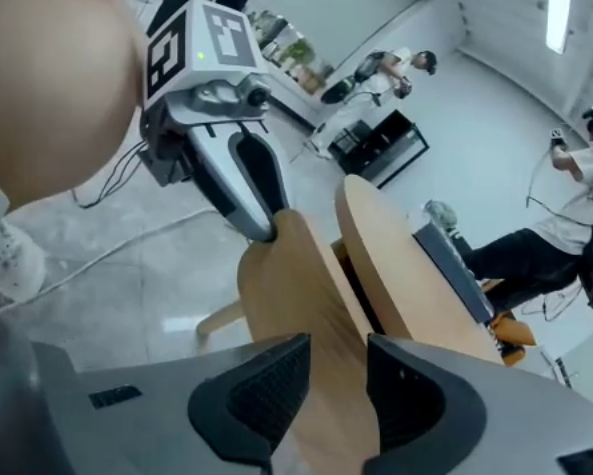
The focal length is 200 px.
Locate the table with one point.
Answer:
(407, 274)

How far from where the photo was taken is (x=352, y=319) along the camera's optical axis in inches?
4.26

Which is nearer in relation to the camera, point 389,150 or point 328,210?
point 328,210

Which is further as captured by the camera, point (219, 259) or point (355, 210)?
point (219, 259)

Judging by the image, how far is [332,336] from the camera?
0.384 feet

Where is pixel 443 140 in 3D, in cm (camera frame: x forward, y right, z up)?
(208.6, 189.8, 132.8)

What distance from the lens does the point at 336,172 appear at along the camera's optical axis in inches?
86.61

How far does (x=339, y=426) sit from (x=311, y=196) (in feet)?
4.295

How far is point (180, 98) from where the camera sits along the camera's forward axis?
12.2 cm

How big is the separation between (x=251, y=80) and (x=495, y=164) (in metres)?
2.879

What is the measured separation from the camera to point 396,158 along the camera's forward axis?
2308 millimetres

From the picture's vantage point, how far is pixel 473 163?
180.0 centimetres

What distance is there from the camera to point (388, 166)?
2406 millimetres

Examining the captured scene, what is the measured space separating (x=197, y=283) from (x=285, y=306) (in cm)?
44.4

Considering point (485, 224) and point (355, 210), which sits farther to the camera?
point (485, 224)

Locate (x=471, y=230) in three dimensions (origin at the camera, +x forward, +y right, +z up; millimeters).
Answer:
(1802, 2010, 95)

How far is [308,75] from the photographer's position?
2241 millimetres

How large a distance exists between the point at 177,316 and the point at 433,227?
1.842ft
